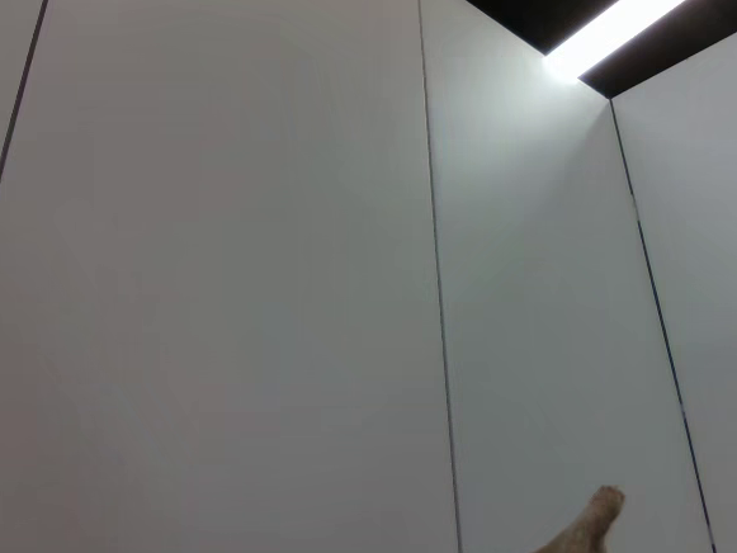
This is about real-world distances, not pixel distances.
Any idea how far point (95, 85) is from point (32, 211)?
11.3 centimeters
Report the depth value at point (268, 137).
64.2 centimeters
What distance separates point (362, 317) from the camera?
65.3 centimeters
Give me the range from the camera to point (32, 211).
48.0 centimeters
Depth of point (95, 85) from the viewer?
54.1 centimeters
